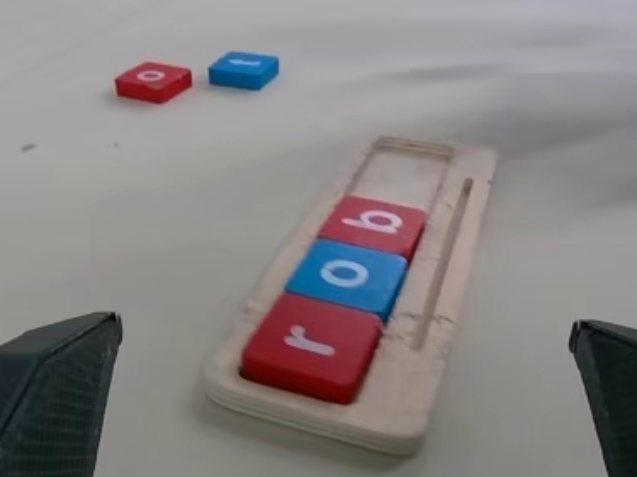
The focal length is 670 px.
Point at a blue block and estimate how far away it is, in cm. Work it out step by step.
Pixel: (340, 274)
Edges: (302, 261), (398, 290)
Apparent span = sqrt((398 - 302)^2 + (290 - 261)^2) = 100 px
Real span: about 3.4 cm
Distance from the camera = focal length * real span / apparent span = 670 * 3.4 / 100 = 22.8 cm
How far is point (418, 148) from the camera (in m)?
0.312
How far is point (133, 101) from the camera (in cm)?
36.5
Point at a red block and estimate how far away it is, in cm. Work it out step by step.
Pixel: (313, 347)
Edges: (255, 332), (370, 363)
Apparent span = sqrt((370 - 255)^2 + (363 - 332)^2) = 119 px
Real span: about 3.5 cm
Distance from the camera = focal length * real span / apparent span = 670 * 3.5 / 119 = 19.7 cm
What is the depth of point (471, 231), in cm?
25.9
